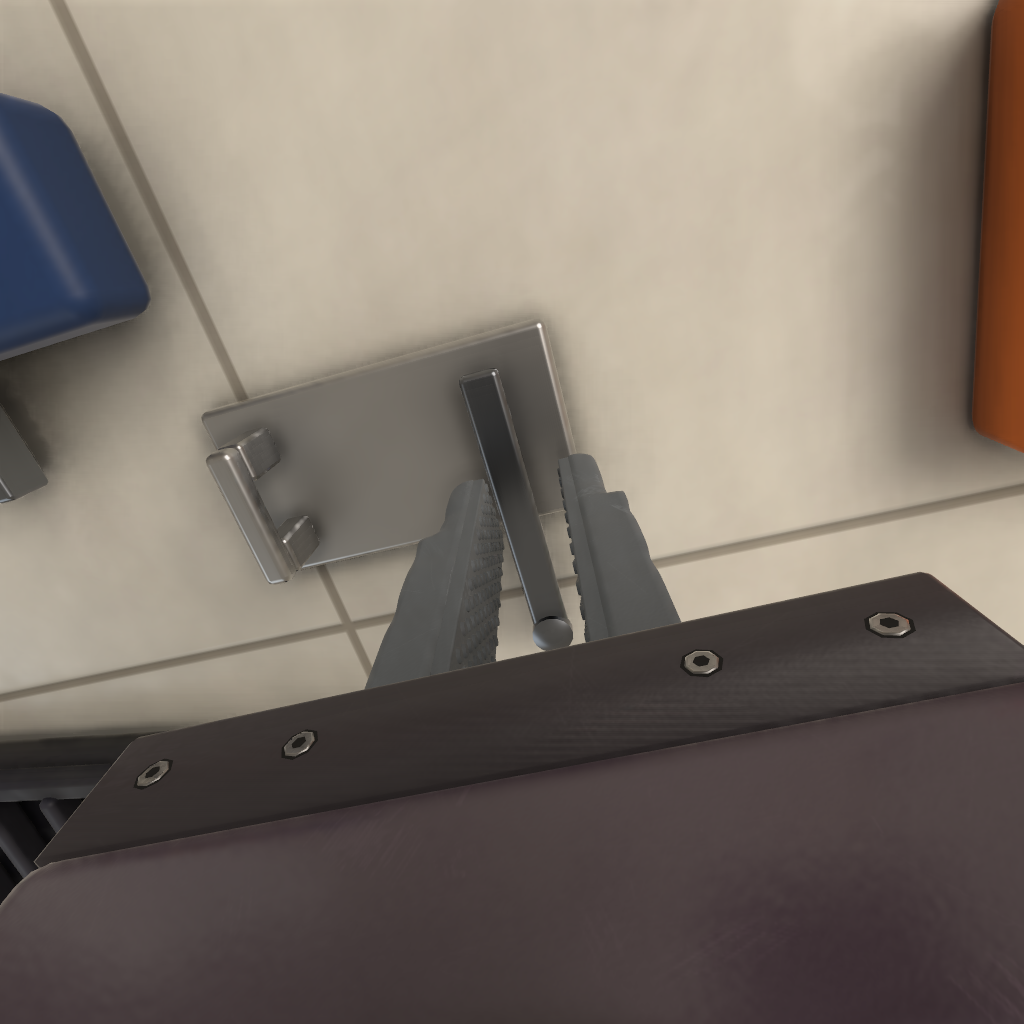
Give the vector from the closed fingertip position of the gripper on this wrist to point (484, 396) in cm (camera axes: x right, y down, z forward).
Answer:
(-1.5, -3.5, 0.3)

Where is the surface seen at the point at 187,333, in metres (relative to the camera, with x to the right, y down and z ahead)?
(-0.116, -0.064, 0.204)

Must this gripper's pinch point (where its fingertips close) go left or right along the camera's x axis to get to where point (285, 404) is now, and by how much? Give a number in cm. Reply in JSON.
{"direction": "left", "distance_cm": 8.6}

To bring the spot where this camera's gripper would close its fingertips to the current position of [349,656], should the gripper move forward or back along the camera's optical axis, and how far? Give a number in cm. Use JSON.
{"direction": "forward", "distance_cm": 7.5}

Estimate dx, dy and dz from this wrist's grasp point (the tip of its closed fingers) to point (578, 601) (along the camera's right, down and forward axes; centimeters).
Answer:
(2.2, 4.1, 5.7)

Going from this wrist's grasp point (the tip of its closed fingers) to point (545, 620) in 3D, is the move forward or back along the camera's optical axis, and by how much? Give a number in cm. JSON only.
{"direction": "forward", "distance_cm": 3.6}

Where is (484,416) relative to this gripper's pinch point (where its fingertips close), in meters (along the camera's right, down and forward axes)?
(-0.015, -0.029, 0.006)

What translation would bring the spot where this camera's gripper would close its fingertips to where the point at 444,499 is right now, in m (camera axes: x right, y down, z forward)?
(-0.031, -0.001, 0.030)

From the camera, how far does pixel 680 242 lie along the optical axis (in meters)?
0.18

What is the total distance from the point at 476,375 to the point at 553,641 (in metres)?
0.10

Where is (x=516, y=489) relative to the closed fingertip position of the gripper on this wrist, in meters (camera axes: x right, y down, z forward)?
(-0.004, -0.005, 0.016)

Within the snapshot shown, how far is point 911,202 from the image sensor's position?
176 mm

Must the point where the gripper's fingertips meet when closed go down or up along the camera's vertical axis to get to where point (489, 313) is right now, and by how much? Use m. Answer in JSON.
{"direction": "up", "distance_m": 0.065}

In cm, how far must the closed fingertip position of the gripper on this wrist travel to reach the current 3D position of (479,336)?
5.8

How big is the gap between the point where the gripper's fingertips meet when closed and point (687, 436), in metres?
0.07

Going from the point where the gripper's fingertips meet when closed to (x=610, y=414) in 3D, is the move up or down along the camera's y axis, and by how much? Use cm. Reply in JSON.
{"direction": "up", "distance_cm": 3.2}

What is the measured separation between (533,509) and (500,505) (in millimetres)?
12

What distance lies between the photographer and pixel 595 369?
0.20 meters

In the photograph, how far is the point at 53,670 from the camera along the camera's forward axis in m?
0.27
